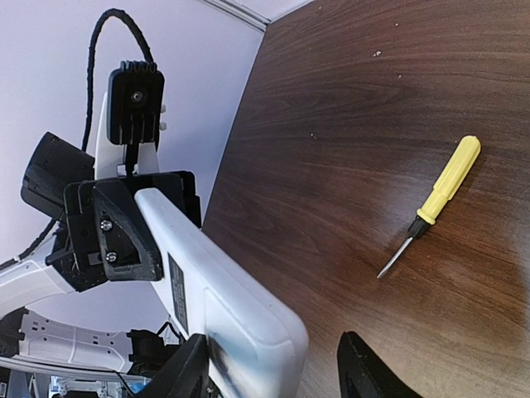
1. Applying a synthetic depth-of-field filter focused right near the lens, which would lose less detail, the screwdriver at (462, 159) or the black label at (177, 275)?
the black label
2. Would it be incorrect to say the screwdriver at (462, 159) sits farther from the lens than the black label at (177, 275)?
no
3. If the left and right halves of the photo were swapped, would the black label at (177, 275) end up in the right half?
yes
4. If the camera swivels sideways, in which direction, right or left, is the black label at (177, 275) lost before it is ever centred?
right
